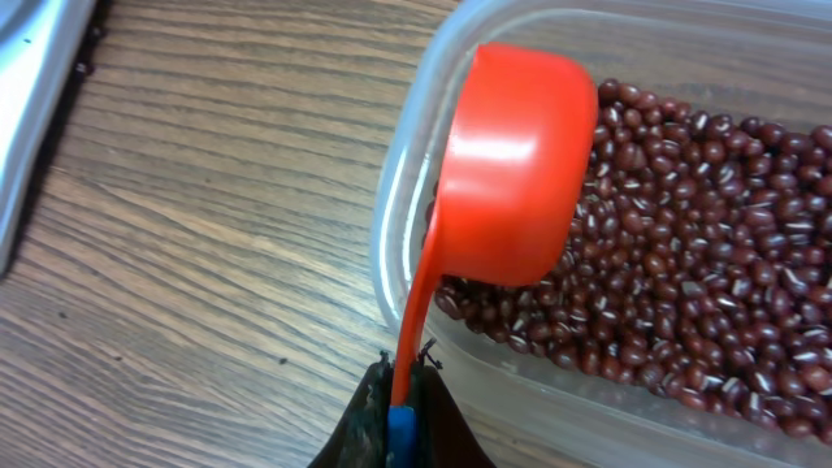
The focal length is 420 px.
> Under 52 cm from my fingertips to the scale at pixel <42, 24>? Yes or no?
Yes
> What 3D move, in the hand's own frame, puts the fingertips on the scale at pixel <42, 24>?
16.6 cm left, 7.8 cm up and 13.5 cm forward
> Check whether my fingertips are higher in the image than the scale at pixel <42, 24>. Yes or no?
No
